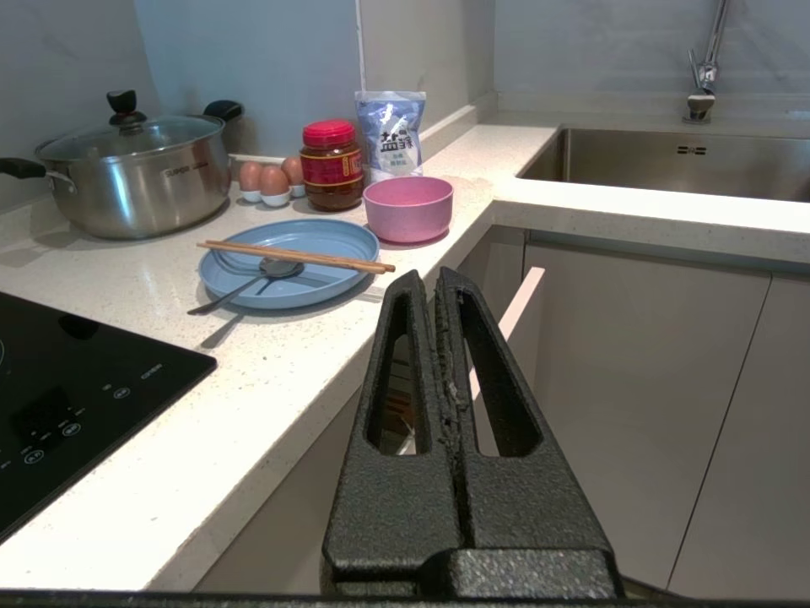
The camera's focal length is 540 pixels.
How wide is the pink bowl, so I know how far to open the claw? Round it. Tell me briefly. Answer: Just about 11 cm.
